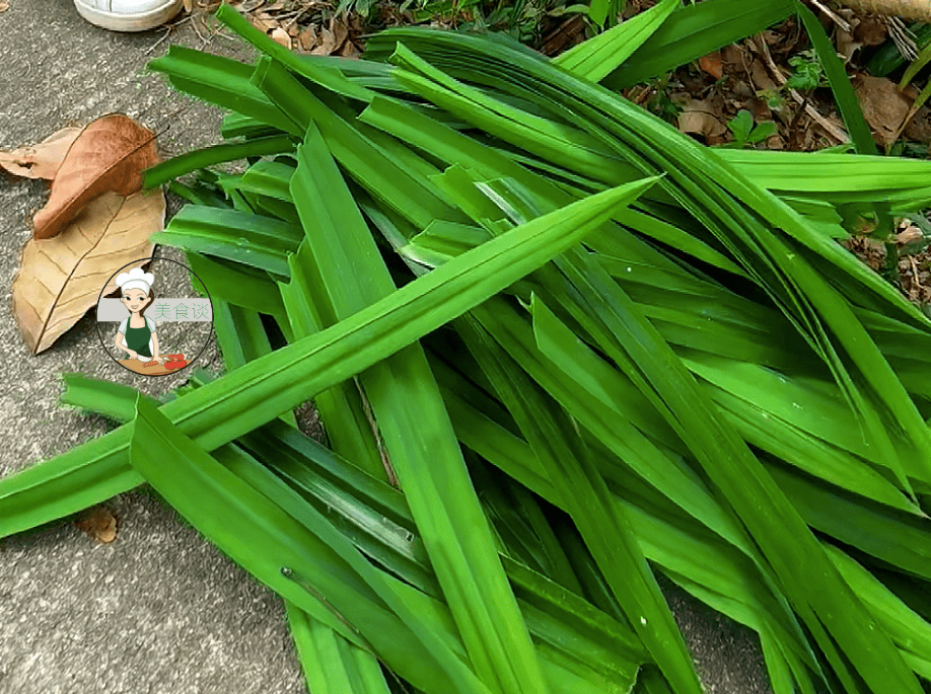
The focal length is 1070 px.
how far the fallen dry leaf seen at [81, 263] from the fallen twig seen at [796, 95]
30 in
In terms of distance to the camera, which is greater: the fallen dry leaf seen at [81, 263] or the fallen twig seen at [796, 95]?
the fallen twig
